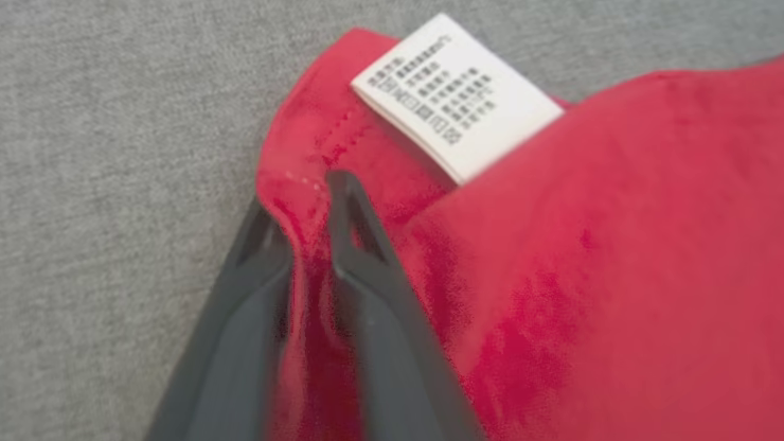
| the white label near [455, 96] width across | 0.03 m. |
